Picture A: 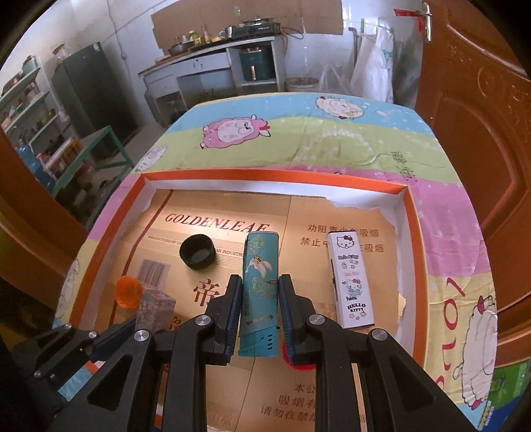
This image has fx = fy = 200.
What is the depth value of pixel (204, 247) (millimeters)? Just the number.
171
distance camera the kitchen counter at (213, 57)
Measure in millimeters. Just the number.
1065
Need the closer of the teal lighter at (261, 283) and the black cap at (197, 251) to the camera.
teal lighter
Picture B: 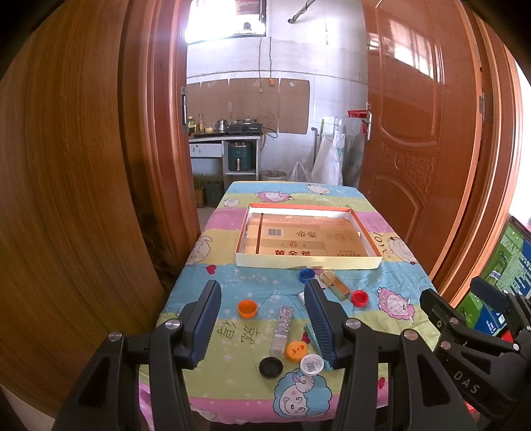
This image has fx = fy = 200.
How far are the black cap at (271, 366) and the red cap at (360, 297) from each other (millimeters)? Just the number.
197
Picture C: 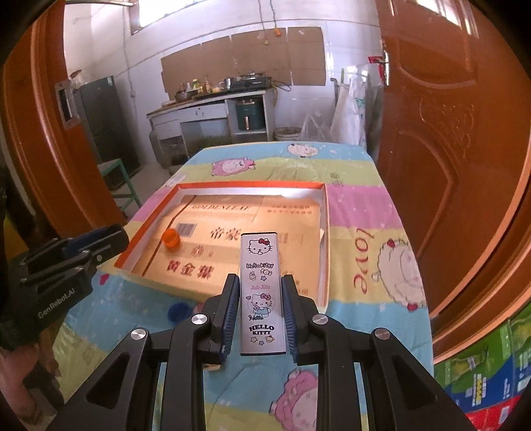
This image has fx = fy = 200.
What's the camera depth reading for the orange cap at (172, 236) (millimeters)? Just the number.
302
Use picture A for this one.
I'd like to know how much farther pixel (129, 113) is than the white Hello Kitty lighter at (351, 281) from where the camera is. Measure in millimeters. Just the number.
1840
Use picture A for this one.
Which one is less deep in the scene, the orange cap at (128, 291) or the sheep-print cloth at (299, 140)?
orange cap
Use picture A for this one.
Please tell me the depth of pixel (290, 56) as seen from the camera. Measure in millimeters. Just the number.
1279
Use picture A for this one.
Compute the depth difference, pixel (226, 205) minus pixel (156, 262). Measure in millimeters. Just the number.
29
